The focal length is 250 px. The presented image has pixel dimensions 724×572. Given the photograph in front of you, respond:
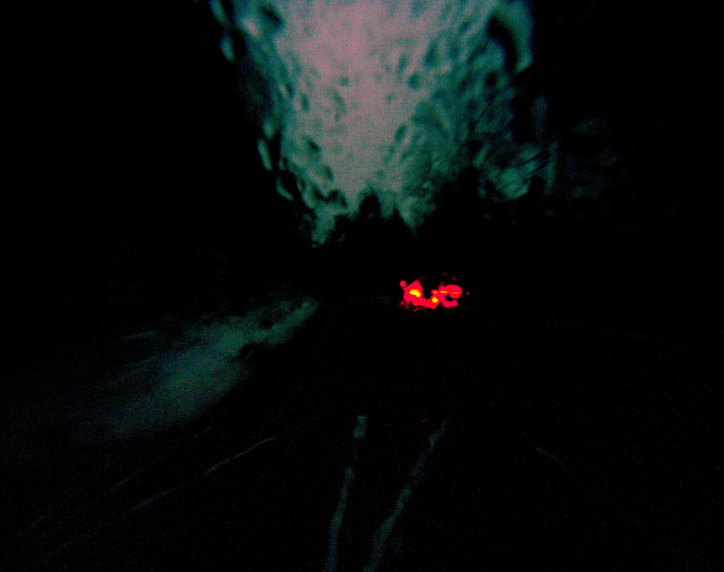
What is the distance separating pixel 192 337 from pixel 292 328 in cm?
443

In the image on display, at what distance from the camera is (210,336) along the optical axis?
6.10m

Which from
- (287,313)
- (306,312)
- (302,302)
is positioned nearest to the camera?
(287,313)

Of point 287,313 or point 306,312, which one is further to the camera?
point 306,312

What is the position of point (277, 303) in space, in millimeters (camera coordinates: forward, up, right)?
(14118, -808, -4763)

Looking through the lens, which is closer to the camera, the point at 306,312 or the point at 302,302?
the point at 306,312

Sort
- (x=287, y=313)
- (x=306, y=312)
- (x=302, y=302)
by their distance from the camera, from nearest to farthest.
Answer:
(x=287, y=313)
(x=306, y=312)
(x=302, y=302)

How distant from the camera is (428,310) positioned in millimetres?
8047

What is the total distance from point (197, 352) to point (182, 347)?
0.30m

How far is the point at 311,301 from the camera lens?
28.0 meters

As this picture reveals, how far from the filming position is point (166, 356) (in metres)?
4.65

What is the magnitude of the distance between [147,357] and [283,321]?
711 centimetres

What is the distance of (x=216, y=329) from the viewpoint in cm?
663

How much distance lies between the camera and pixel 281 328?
9.84 metres

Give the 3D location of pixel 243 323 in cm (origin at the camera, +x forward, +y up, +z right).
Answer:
(795, -109, -374)

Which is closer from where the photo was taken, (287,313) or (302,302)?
(287,313)

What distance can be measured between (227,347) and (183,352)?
1146 mm

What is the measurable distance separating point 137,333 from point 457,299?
783 centimetres

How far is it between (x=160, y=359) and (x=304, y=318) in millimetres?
8242

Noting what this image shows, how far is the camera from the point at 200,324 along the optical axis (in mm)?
6410

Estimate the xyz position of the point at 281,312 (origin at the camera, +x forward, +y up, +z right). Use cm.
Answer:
(1292, -119, -413)

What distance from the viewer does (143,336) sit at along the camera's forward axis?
4.69 m

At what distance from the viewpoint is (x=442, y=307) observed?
316 inches
